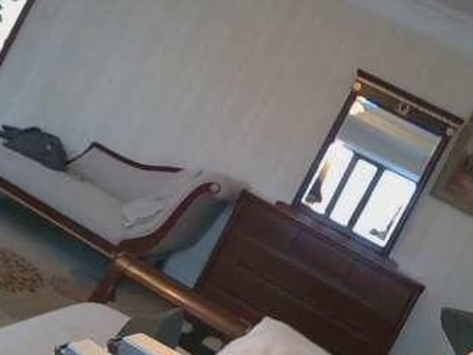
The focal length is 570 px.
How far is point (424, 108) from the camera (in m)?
3.589
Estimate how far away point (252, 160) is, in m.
3.755
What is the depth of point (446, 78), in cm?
362.7
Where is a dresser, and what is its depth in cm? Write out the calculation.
Position in the image: (282, 268)
Edge pixels: (221, 237), (398, 333)
Span in the image = √((398 − 221)² + (333 − 237)²) = 201 px
Physical span ≈ 113.1 cm
Depth = focal length × physical span ÷ span in the image = 570 × 113.1 ÷ 201 = 320.7 cm
